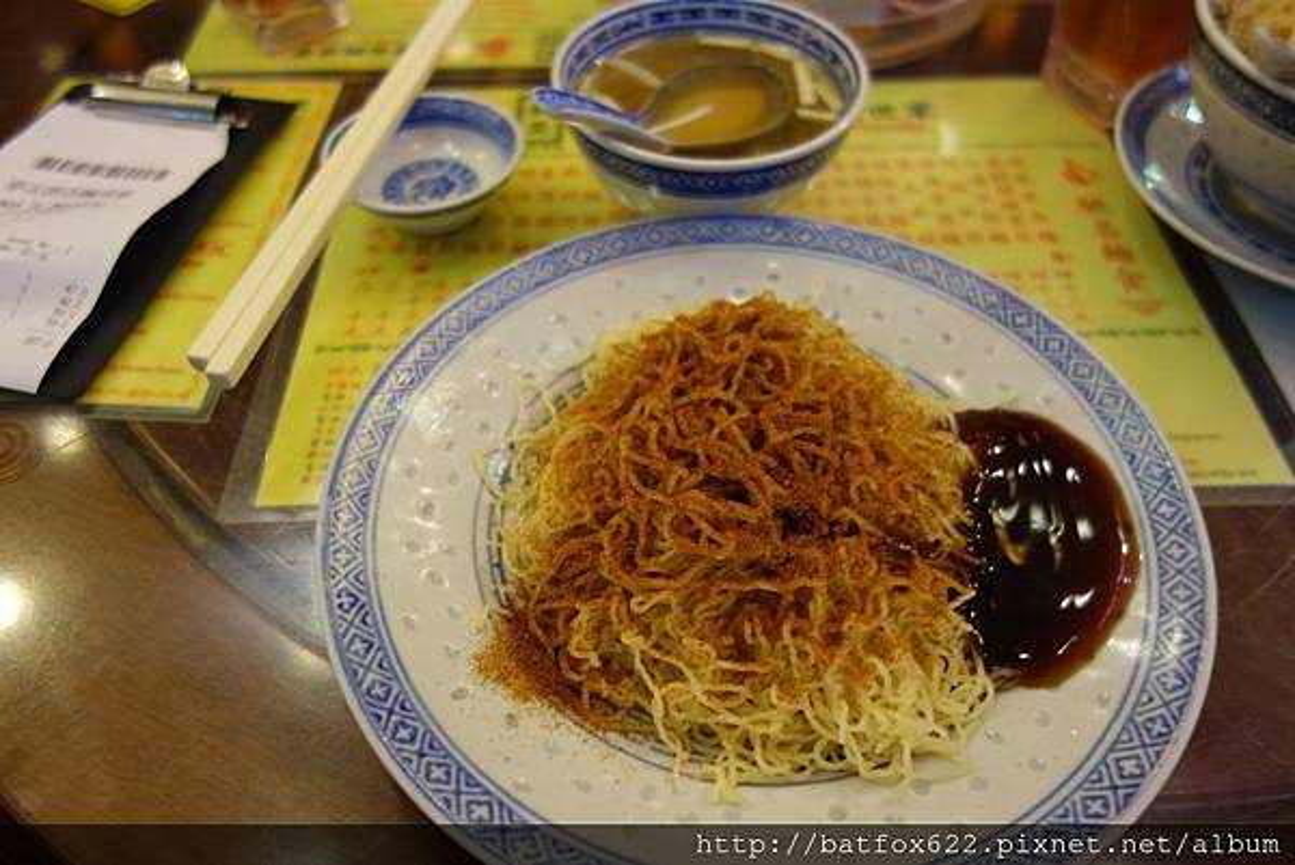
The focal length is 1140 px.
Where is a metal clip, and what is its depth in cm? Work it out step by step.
Position in the image: (160, 95)
Edges: (91, 85), (244, 124)
Size in pixels = √((244 − 91)² + (124 − 85)²) = 158 px
True size ≈ 6.6 cm
Depth = focal length × true size / size in pixels = 1140 × 6.6 / 158 = 47.6 cm
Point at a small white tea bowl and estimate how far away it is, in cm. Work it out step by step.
Position in the image: (437, 165)
Edges: (355, 195), (521, 132)
Size in pixels = √((521 − 355)² + (195 − 132)²) = 178 px
True size ≈ 7.2 cm
Depth = focal length × true size / size in pixels = 1140 × 7.2 / 178 = 46.1 cm
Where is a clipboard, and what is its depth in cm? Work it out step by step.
Position in the image: (167, 221)
Edges: (72, 397), (210, 91)
Size in pixels = √((210 − 72)² + (397 − 91)²) = 336 px
True size ≈ 12.8 cm
Depth = focal length × true size / size in pixels = 1140 × 12.8 / 336 = 43.4 cm
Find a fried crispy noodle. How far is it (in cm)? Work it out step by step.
Position in the image: (743, 555)
Edges: (553, 408), (972, 723)
Size in pixels = √((972 − 553)² + (723 − 408)²) = 524 px
True size ≈ 15.1 cm
Depth = focal length × true size / size in pixels = 1140 × 15.1 / 524 = 32.9 cm
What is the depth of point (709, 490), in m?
0.33
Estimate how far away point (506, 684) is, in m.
0.30
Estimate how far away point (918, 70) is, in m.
0.52
